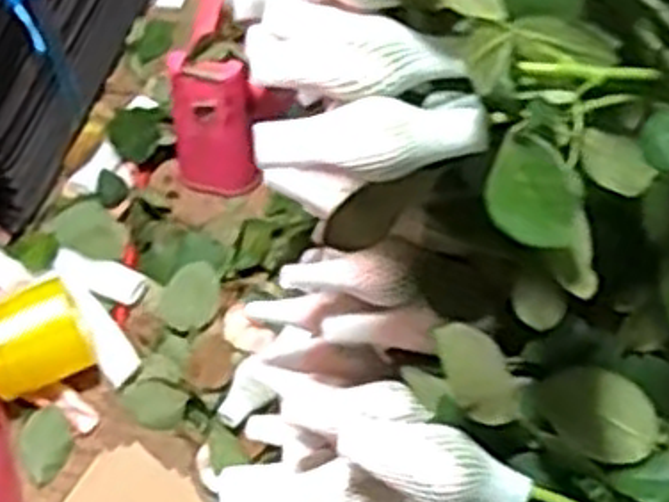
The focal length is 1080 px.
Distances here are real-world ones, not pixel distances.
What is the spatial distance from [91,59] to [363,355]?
342 millimetres

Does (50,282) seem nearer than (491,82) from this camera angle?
No

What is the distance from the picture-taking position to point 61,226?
74.0 cm

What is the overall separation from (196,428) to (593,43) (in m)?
0.367

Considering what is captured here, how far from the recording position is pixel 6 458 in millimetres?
652

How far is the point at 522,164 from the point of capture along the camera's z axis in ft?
1.241

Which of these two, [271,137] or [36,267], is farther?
[36,267]

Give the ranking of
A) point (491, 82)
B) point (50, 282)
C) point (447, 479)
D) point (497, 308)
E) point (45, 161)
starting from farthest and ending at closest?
point (45, 161), point (50, 282), point (497, 308), point (447, 479), point (491, 82)

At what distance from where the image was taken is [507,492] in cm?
45.9

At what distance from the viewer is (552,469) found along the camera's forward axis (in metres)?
0.474

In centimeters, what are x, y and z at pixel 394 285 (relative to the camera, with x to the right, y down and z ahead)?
(2.8, 1.6, 50.4)

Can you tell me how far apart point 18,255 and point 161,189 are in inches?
4.30

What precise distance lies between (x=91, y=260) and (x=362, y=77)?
1.168 feet

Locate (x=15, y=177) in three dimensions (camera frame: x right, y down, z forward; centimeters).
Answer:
(-21.3, -4.9, 72.1)

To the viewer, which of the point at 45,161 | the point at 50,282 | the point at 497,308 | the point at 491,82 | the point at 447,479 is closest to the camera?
the point at 491,82

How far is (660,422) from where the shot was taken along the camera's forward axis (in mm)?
469

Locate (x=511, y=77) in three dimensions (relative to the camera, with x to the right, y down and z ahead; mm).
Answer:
(65, -64, 399)

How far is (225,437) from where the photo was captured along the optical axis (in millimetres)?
651

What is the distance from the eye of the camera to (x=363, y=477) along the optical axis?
0.488m

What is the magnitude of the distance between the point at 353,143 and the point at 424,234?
11.0cm

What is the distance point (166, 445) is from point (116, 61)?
0.312 m

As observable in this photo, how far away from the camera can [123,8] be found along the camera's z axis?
2.670 ft

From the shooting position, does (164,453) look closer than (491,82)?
No
